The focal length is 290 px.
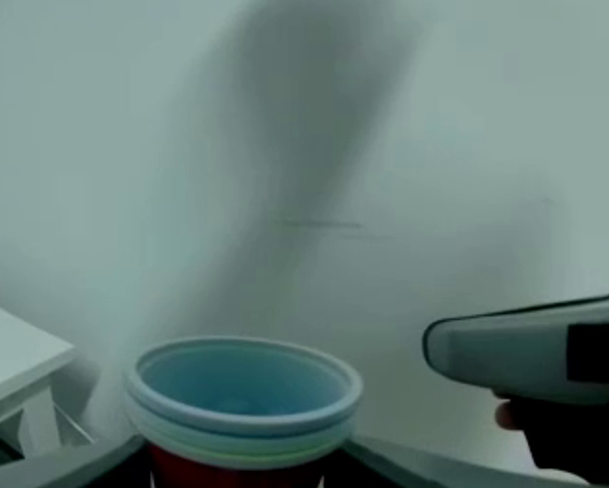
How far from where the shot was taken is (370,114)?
0.373 m

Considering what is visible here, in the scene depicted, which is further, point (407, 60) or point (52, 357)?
point (407, 60)

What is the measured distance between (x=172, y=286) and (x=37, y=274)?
1.123ft

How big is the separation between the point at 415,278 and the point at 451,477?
1.089 feet

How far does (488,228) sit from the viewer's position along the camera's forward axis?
1.205 ft

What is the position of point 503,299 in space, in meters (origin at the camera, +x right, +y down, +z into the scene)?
(0.272, 0.065, 0.370)

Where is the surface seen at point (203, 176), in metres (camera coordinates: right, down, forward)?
(-0.140, -0.100, 0.400)

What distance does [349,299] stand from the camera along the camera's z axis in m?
0.391

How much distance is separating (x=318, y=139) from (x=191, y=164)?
18.0 centimetres

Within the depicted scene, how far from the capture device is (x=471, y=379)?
4.45 inches

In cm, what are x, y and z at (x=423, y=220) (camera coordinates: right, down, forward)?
(15.0, -3.1, 37.5)

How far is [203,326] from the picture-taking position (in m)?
0.417

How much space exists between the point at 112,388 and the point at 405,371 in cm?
53.7

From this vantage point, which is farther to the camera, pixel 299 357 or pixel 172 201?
pixel 172 201

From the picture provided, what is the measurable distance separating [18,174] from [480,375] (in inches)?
29.96

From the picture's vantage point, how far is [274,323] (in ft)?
1.327

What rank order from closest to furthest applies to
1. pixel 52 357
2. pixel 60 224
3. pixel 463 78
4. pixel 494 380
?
1. pixel 494 380
2. pixel 52 357
3. pixel 463 78
4. pixel 60 224

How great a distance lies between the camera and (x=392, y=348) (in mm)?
389

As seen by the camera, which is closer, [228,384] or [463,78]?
[228,384]

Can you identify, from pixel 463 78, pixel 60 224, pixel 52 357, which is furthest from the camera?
pixel 60 224

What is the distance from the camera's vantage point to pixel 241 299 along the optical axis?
40.7 cm

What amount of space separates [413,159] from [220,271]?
0.297 metres

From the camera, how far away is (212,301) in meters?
0.412
